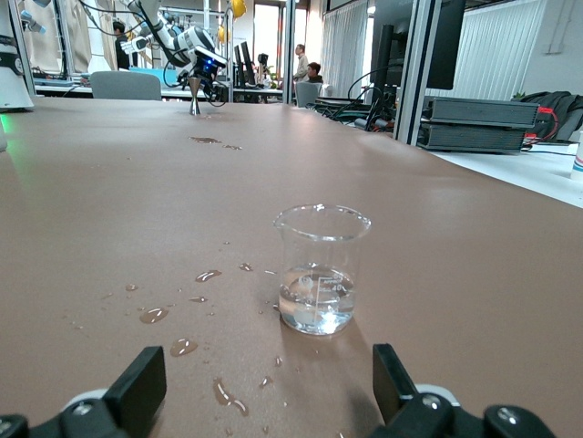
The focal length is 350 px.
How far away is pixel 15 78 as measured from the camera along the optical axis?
3.180 ft

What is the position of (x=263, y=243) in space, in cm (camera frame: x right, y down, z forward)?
(-2.5, 1.9, 30.1)

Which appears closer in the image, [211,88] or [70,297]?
[70,297]

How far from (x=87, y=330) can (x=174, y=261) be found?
8.3cm

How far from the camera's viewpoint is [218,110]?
133.6 centimetres

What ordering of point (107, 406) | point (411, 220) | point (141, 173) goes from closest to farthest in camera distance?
point (107, 406) < point (411, 220) < point (141, 173)

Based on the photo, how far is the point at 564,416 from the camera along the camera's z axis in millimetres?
157

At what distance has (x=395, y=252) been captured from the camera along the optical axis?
0.980 feet

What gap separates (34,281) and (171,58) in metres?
1.093

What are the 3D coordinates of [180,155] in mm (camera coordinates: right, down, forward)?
(-191, -110, 598)

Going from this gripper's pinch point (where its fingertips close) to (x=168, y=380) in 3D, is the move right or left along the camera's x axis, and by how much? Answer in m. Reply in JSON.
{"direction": "left", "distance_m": 0.047}

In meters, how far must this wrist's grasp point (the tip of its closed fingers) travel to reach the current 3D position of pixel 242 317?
0.049

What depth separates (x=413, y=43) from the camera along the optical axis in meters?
0.709

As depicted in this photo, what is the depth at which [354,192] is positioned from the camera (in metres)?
0.449

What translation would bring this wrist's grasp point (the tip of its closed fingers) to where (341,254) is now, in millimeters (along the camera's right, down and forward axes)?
(35, -42, 19)

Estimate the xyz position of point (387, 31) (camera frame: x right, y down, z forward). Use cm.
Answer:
(32.4, -65.0, 120.5)

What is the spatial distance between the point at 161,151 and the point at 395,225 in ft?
1.441

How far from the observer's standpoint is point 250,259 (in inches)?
10.78

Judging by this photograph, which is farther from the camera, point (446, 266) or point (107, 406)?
point (446, 266)

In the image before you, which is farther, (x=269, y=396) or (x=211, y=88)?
(x=211, y=88)

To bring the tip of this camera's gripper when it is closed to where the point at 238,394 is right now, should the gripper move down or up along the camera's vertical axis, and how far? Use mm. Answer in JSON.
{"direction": "down", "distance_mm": 18}

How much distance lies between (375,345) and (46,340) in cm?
16.6

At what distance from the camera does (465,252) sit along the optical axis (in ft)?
1.004

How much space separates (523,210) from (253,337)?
384 millimetres

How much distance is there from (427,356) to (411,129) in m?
0.659

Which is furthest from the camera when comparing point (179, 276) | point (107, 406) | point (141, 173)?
point (141, 173)

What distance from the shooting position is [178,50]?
3.666ft
